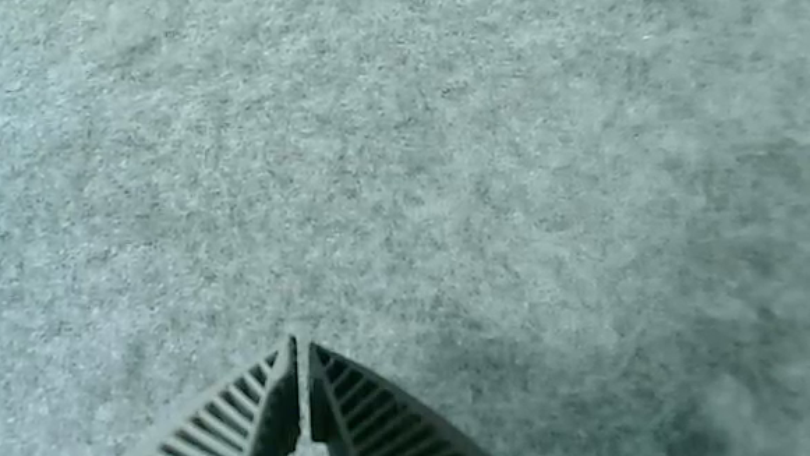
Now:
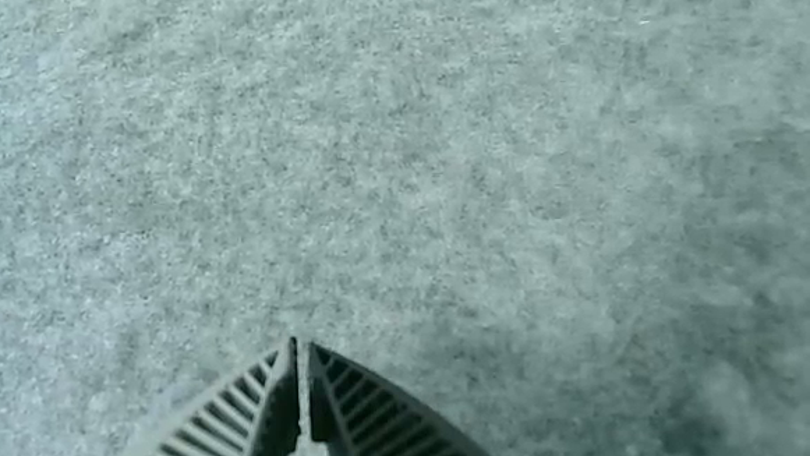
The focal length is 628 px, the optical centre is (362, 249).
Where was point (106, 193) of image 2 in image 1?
[113, 204]
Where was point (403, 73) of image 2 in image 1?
[408, 86]
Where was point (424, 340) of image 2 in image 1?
[429, 352]
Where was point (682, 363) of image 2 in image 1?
[686, 376]
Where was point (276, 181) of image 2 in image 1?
[282, 194]
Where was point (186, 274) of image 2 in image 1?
[192, 285]
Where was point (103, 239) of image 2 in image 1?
[111, 250]
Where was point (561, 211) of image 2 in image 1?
[564, 223]
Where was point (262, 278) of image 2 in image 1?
[268, 289]
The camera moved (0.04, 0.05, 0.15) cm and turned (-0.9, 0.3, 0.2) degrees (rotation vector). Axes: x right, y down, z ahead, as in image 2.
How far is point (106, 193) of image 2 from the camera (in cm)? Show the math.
Match in image 1: (113, 204)
Lens distortion: small
With the camera's turn undone = (113, 204) rotated by (0.9, -0.3, -0.2) degrees = (109, 195)
Disparity in x = 109 - 106 = 3 px, too small to triangulate
Depth: about 22.2 cm
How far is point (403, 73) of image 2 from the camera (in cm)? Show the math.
Match in image 1: (408, 86)
Lens distortion: small
With the camera's turn undone = (408, 86) rotated by (0.9, -0.3, -0.2) degrees = (404, 75)
Disparity in y = 75 - 73 = 2 px, too small to triangulate
Depth: about 21.0 cm
